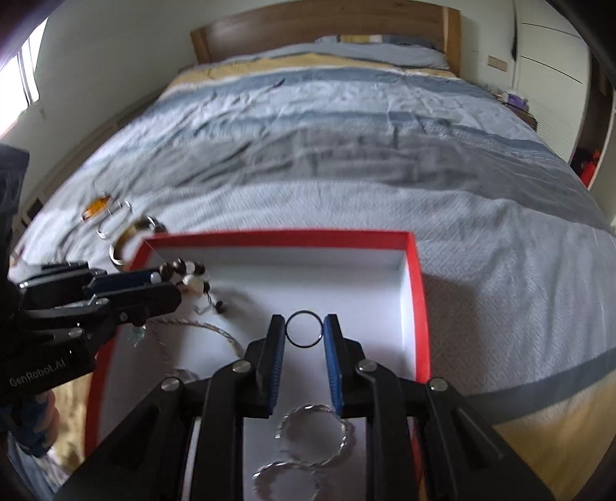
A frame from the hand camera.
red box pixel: (417, 292)
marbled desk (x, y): no marbled desk in this image
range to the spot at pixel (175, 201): 25.6 centimeters
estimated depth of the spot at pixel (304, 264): 16.1 centimeters
